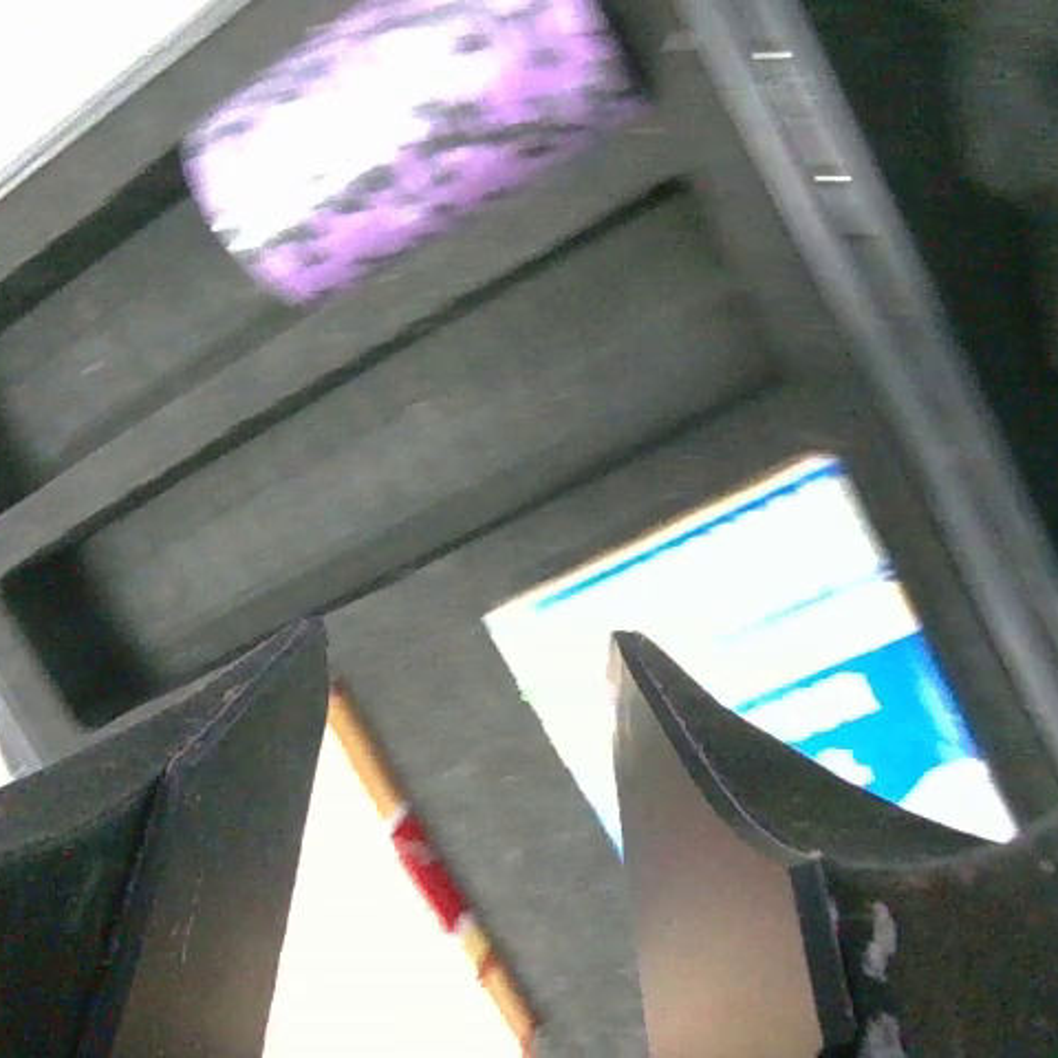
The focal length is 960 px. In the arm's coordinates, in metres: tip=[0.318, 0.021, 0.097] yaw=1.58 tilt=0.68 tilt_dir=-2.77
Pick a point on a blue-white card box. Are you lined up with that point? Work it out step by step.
Blue-white card box: pixel (750, 618)
Where the gripper would land if lowered straight down: (514, 588)
Error right in the image ≈ 0.042 m
Error up in the image ≈ -0.002 m
Image right, in the arm's axes = (cos(yaw), sin(yaw)) = (cos(1.58), sin(1.58)) = (-0.009, 1.000)
Image up, in the arm's axes = (-sin(yaw), cos(yaw)) = (-1.000, -0.009)
Move = error right * image right + error up * image up = 0.042 * (-0.009, 1.000) + (-0.002) * (-1.000, -0.009) = (0.002, 0.042) m
Goal = tip + move = (0.318, 0.021) + (0.002, 0.042) = (0.320, 0.063) m
Distance to move = sqrt(0.002^2 + 0.042^2) = 0.042 m
Lined up (within 0.02 m)? 0.042 >= 0.02, so no
